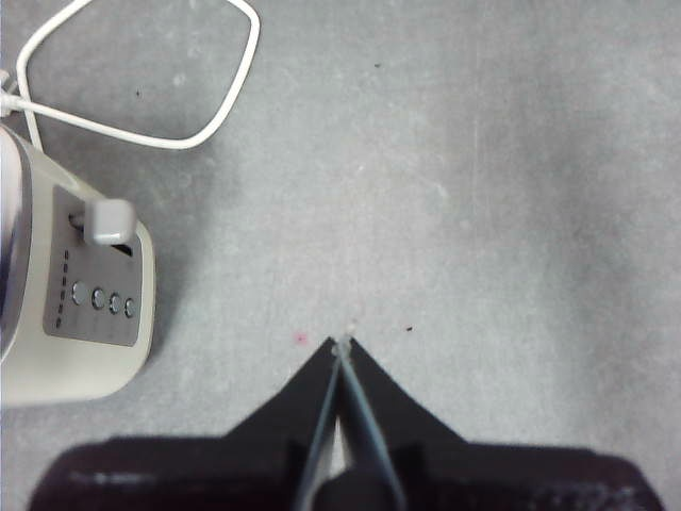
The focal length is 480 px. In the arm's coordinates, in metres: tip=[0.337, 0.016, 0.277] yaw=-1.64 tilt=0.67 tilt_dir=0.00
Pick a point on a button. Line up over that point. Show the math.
Button: at (98, 295)
Spot straight below the gripper: (362, 383)
Gap right in the picture ≈ -0.160 m
Gap up in the picture ≈ 0.046 m
Picture right, in the arm's axes = (cos(yaw), sin(yaw)) = (cos(-1.64), sin(-1.64)) = (-0.069, -0.998)
Picture up, in the arm's axes = (-sin(yaw), cos(yaw)) = (0.998, -0.069)
Move = gap right * picture right + gap up * picture up = -0.160 * (-0.069, -0.998) + 0.046 * (0.998, -0.069) = (0.057, 0.157) m
Target = tip + move = (0.337, 0.016) + (0.057, 0.157) = (0.394, 0.173) m
Distance to move = sqrt(0.057^2 + 0.157^2) = 0.167 m
Already lined up (within 0.02 m)? 0.167 >= 0.02, so no
